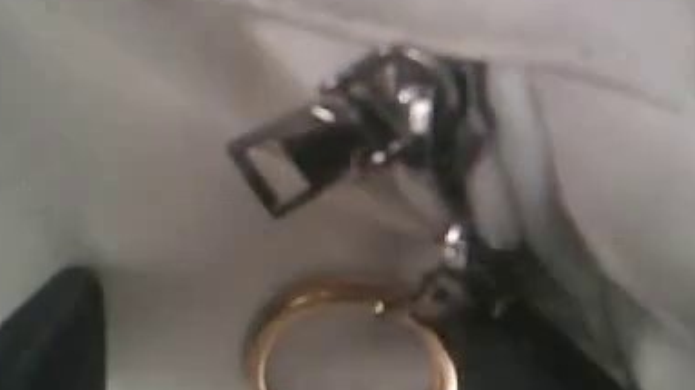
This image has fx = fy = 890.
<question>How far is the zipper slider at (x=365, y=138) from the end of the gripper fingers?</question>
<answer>I estimate 1.5 inches.</answer>
